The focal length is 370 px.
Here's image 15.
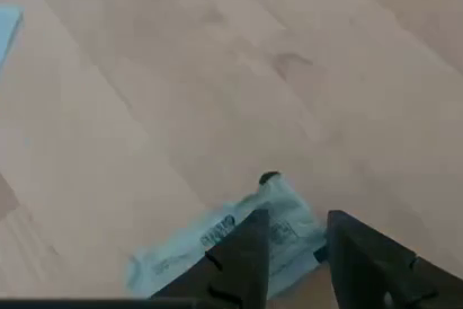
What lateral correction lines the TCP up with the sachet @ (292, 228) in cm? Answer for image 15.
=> Just about 0.1 cm to the left.
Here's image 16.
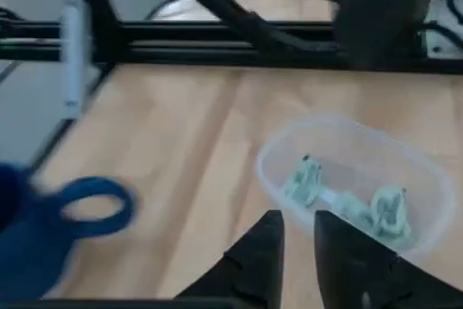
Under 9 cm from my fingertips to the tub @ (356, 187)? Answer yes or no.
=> no
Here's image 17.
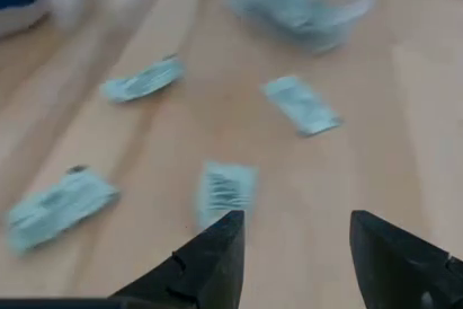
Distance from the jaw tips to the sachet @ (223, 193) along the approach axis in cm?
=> Looks like 9.2 cm.
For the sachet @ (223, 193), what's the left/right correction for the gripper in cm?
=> Should be 3.2 cm to the left.
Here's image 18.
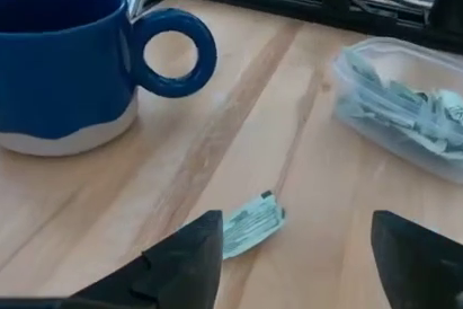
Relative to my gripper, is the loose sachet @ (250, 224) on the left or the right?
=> It's left for the loose sachet @ (250, 224).
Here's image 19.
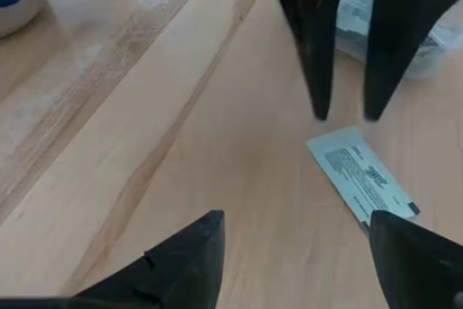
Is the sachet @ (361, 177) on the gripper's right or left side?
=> It's right for the sachet @ (361, 177).
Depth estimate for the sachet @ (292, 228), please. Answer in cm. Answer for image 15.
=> The sachet @ (292, 228) sits about 11.1 cm away.
